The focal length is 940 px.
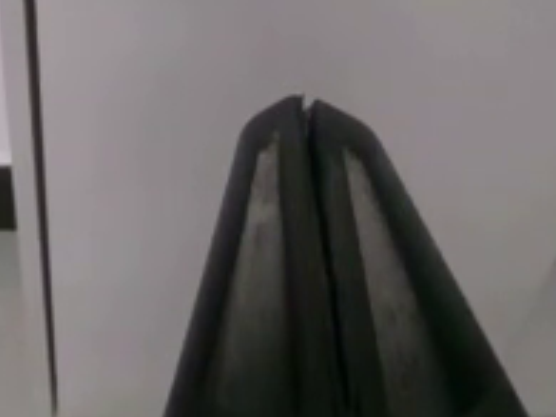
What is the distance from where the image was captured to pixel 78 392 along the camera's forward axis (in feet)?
1.533

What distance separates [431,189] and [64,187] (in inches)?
5.88

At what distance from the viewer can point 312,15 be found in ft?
1.027

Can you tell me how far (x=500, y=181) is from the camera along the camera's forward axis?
39.3cm

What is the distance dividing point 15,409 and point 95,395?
0.230m

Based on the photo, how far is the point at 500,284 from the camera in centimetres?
44.9

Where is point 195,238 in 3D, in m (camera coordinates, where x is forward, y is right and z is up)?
(0.390, -0.035, -0.012)

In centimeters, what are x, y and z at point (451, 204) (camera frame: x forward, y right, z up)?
(39.9, 7.3, 0.3)

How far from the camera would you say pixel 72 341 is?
43.2 cm

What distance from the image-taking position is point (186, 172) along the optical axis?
361 mm

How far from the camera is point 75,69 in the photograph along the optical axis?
314 mm

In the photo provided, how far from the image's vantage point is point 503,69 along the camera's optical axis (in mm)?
346

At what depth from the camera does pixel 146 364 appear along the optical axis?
455 millimetres

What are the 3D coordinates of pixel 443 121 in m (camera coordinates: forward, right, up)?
(0.361, 0.063, 0.034)
